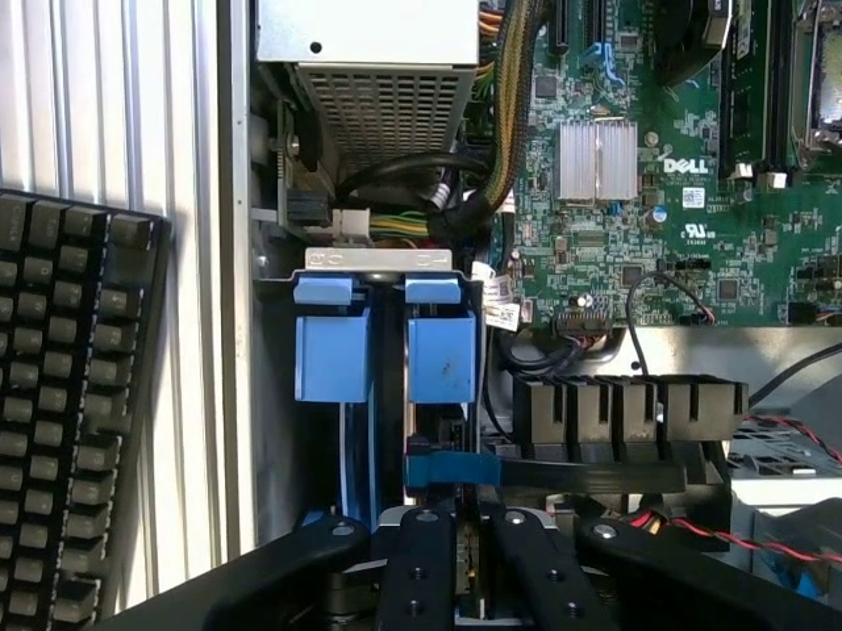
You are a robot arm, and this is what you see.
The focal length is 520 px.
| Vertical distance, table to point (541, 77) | 16 millimeters |
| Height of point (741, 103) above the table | 26 millimeters |
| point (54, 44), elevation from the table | 0 millimeters |
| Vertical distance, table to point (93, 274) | 34 millimeters |
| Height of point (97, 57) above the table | 0 millimeters |
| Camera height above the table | 316 millimeters |
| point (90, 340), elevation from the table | 35 millimeters |
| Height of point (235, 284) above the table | 172 millimeters |
